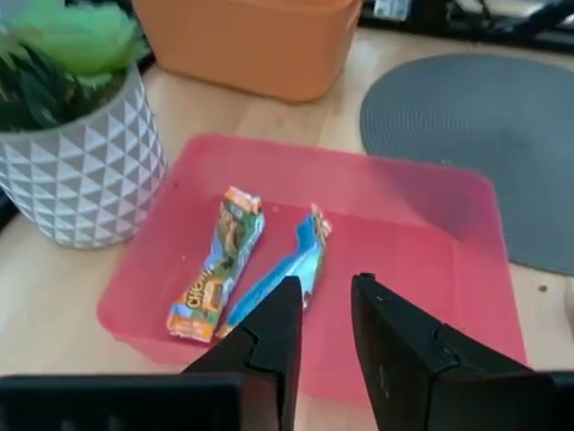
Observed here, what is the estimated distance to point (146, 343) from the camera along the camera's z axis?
230 millimetres

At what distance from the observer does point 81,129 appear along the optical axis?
255 mm

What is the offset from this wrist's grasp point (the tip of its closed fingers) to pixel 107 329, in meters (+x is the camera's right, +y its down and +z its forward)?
(-0.120, 0.049, 0.124)

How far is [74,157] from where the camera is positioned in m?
0.264

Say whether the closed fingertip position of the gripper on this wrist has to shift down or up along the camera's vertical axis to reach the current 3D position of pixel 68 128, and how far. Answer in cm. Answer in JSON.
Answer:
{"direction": "up", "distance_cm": 7.7}

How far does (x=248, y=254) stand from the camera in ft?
1.083

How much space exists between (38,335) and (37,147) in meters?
0.145

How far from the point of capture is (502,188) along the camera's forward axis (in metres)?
0.395

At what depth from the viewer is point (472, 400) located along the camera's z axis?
0.160 feet

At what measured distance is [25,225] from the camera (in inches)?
14.17

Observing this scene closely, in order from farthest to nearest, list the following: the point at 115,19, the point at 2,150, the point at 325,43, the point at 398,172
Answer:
the point at 325,43
the point at 398,172
the point at 115,19
the point at 2,150

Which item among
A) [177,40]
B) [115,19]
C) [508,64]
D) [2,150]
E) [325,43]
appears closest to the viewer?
[2,150]

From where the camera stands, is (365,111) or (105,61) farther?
(365,111)

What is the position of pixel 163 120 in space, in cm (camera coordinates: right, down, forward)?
(-14.8, -11.4, 46.3)

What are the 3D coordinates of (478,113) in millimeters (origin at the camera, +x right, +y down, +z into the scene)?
(237, -126, 476)

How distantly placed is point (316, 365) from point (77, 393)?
0.263 metres

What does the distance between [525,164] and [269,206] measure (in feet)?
0.933

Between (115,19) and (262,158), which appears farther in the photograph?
(262,158)

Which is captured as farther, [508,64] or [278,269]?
[508,64]

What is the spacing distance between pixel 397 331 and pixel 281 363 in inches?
0.94

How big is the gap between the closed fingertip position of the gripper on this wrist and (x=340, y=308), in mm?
208

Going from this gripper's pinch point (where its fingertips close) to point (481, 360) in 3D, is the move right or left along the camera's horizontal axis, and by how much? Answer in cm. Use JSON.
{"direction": "right", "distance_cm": 2.0}

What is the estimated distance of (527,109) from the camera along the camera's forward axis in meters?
0.482

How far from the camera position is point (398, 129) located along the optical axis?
454mm

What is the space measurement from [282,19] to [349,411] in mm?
362

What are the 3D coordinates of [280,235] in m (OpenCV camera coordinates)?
(-0.006, 0.018, 0.353)

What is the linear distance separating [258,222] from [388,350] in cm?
26.9
